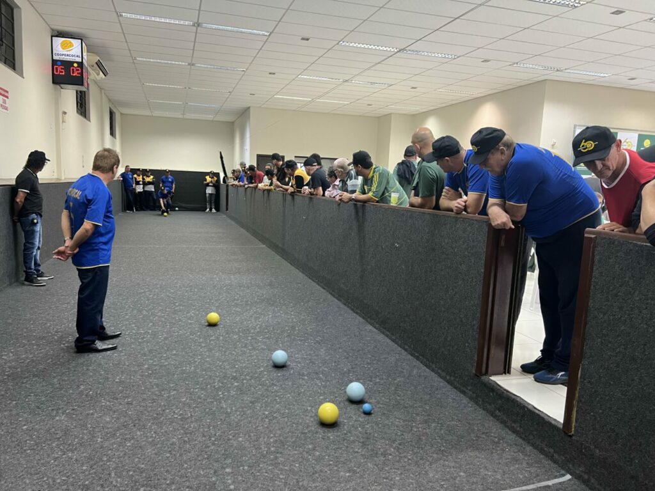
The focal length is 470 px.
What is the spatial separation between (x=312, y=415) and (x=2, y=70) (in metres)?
5.87

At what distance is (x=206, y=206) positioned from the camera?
59.9 ft

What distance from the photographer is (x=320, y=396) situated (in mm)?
2578

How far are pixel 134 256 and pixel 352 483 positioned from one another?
5.84 meters

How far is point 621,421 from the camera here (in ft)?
5.64

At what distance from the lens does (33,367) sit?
283 centimetres

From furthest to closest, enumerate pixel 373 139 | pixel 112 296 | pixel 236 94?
1. pixel 373 139
2. pixel 236 94
3. pixel 112 296

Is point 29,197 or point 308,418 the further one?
point 29,197

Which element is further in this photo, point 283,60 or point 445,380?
point 283,60

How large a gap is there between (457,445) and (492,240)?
1028mm

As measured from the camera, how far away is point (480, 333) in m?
2.53

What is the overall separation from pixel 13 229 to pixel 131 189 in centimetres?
1194

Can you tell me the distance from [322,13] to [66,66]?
4.55 metres

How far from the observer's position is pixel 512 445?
2.16 meters

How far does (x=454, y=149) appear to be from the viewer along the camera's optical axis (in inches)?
112

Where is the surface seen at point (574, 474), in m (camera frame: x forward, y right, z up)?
(1.93, 1.01, -0.94)

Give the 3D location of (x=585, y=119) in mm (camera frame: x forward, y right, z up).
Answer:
(10445, 5746, 2798)

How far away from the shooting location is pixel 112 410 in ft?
7.70

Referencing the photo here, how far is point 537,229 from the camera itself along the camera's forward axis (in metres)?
2.48

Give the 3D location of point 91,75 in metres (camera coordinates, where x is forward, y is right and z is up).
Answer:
(10.58, -5.33, 3.83)

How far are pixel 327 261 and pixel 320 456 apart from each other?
3.22 metres

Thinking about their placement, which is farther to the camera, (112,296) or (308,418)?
(112,296)

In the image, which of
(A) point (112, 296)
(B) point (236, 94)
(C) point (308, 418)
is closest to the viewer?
(C) point (308, 418)
